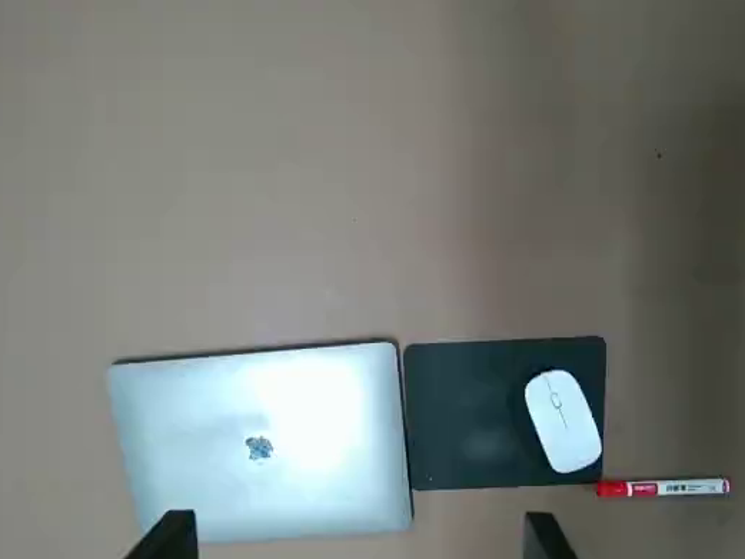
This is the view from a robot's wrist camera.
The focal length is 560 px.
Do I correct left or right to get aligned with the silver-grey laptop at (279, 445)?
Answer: Left!
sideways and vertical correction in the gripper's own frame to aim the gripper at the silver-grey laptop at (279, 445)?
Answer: It's 4.7 inches left and 4.5 inches down.
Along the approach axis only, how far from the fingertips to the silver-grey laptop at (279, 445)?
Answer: Something like 16.4 inches.
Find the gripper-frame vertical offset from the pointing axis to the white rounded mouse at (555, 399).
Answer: It's 2.4 inches down in the gripper's frame.
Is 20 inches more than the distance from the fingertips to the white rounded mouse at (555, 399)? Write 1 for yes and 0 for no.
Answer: 1
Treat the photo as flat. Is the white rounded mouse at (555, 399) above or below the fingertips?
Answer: The white rounded mouse at (555, 399) appears above the fingertips in the photo.
